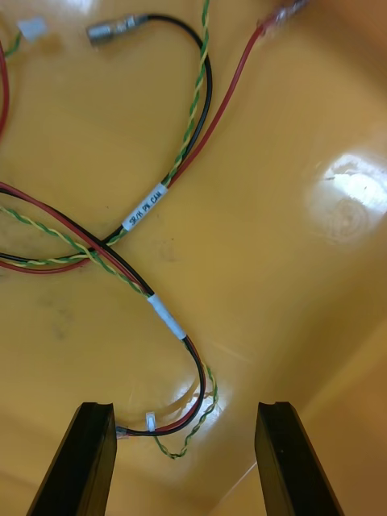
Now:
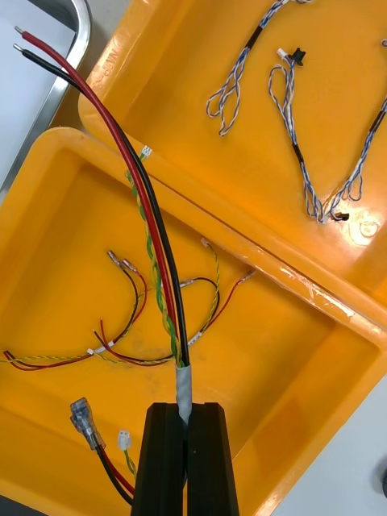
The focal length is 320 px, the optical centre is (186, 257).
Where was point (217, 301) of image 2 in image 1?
[205, 91]
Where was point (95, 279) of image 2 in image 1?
out of view
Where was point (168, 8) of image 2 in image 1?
out of view
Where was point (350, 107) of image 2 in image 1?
out of view
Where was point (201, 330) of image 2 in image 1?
[166, 180]
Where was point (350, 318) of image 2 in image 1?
out of view
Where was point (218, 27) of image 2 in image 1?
out of view
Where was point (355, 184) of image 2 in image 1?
out of view
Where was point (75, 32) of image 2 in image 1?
out of view
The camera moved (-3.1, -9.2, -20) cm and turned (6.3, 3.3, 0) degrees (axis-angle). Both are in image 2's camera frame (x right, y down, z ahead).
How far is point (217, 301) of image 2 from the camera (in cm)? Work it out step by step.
In image 1: (205, 91)
Lens distortion: small
Corrected for the turn = (205, 91) rotated by (-6.3, -3.3, 0) degrees = (186, 134)
Shift in y = 134 - 301 = -167 px
Pixels from centre = 134 - 257 = -123 px
Depth = (focal length * move down - pixels from centre * move ahead) / shift = (320 * (-9.2) - (-123) * (-20)) / (-167) = (-2944 - 2460) / (-167) = -5404 / (-167) = 32.4 cm
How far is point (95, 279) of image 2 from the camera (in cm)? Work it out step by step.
In image 1: out of view, so can't triangulate
Depth by eye ≈ 30.9 cm
